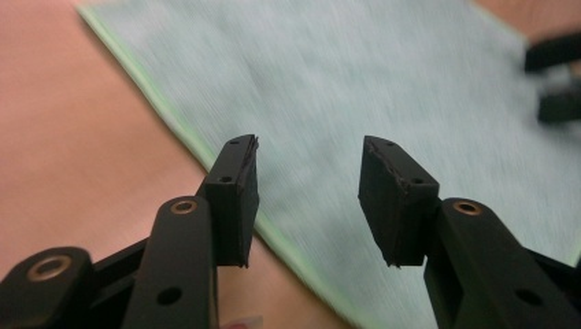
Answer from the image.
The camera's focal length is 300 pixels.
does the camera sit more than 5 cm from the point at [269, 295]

Yes

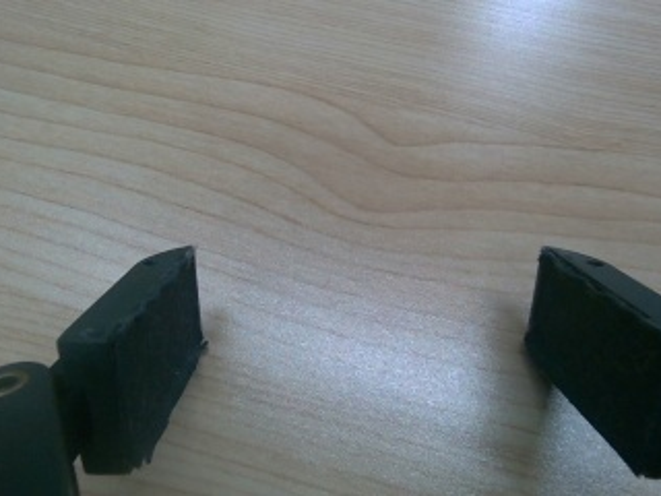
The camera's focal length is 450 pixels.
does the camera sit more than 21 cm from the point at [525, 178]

No

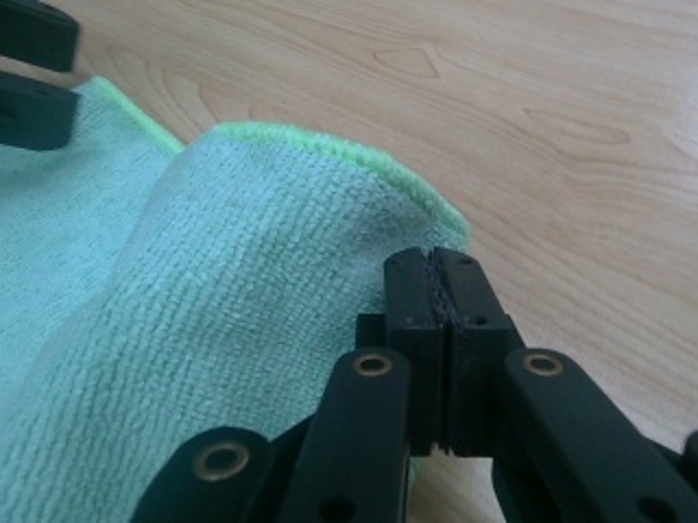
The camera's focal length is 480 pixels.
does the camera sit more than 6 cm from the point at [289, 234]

Yes

